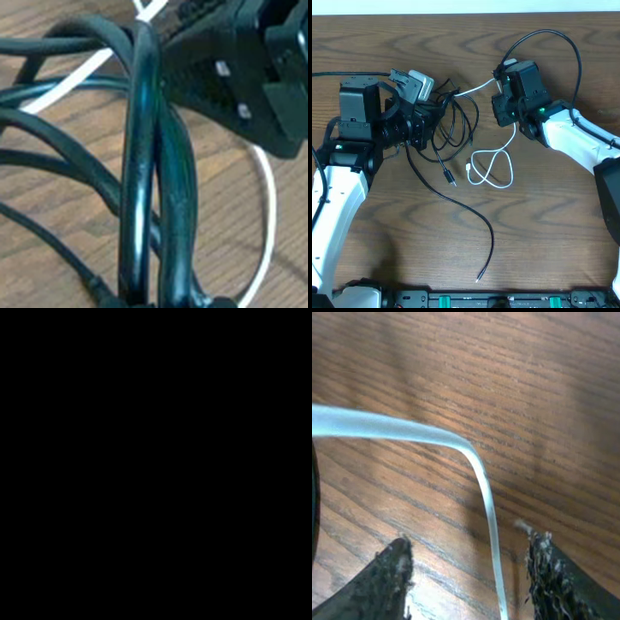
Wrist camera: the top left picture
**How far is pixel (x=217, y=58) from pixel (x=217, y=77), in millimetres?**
Looks like 10 millimetres.

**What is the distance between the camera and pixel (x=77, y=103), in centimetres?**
Roughly 33.6 centimetres from the viewpoint.

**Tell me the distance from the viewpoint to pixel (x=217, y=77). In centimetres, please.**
23.8 centimetres from the camera.

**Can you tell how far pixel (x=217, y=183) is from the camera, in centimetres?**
I'd estimate 33.8 centimetres.

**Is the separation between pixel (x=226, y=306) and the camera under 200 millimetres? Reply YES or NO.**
YES.

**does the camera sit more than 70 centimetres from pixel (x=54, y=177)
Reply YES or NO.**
NO.

